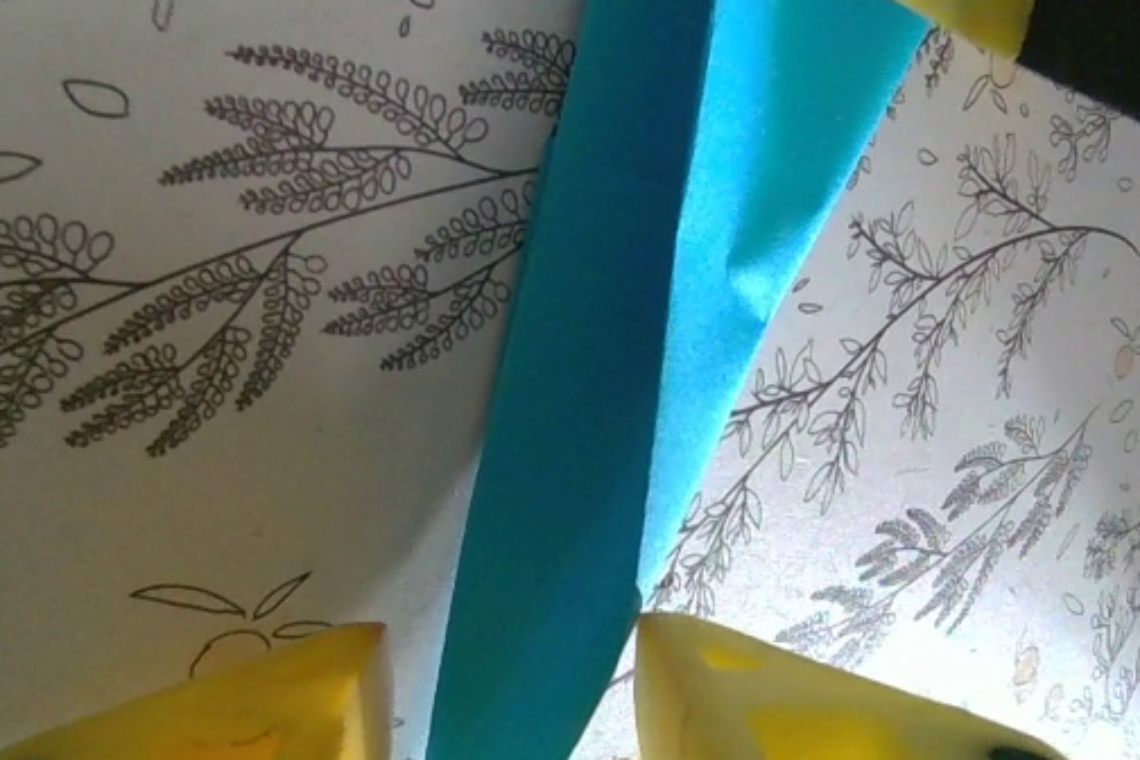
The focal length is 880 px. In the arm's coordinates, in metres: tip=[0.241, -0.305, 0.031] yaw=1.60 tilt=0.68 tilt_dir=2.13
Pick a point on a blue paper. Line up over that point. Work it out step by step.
Blue paper: at (740, 66)
Where the gripper would land: (457, 621)
Gap right in the picture ≈ 0.038 m
Gap up in the picture ≈ 0.065 m
Picture right, in the arm's axes = (cos(yaw), sin(yaw)) = (cos(1.60), sin(1.60)) = (-0.029, 1.000)
Picture up, in the arm's axes = (-sin(yaw), cos(yaw)) = (-1.000, -0.029)
Move = gap right * picture right + gap up * picture up = 0.038 * (-0.029, 1.000) + 0.065 * (-1.000, -0.029) = (-0.066, 0.036) m
Target = tip + move = (0.241, -0.305) + (-0.066, 0.036) = (0.175, -0.269) m
Distance to move = sqrt((-0.066)^2 + 0.036^2) = 0.075 m
Lined up to begin with (within 0.02 m)? 0.075 >= 0.02, so no
